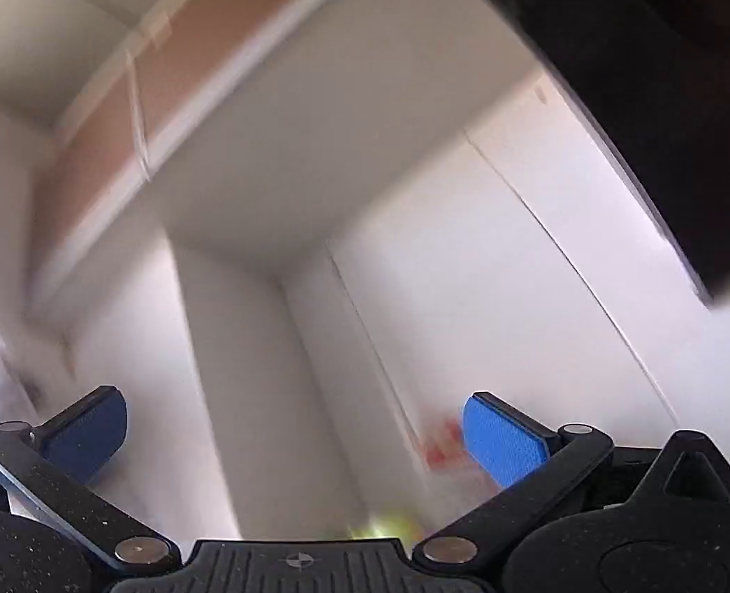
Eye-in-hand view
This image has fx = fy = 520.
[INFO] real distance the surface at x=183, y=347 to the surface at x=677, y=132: 75.5 cm
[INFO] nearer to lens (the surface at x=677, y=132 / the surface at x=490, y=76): the surface at x=677, y=132
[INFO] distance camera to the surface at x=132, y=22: 100.8 cm
